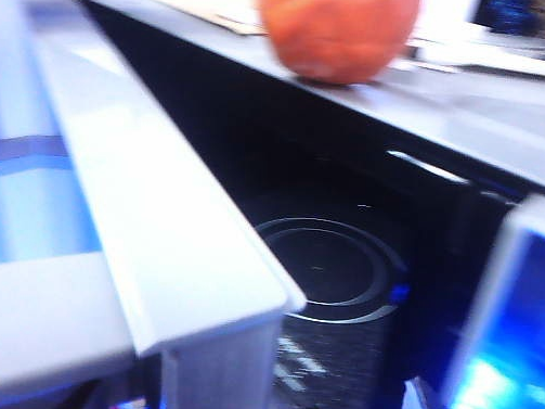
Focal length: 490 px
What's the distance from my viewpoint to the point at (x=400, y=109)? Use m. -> around 0.214 metres
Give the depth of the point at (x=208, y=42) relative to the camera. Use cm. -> around 28.4 centimetres
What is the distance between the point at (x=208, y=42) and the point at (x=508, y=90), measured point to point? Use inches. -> around 6.7 inches
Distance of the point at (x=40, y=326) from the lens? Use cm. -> around 8.4 centimetres
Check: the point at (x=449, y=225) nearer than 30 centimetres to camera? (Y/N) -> Y
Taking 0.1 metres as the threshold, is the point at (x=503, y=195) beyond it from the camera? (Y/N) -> Y
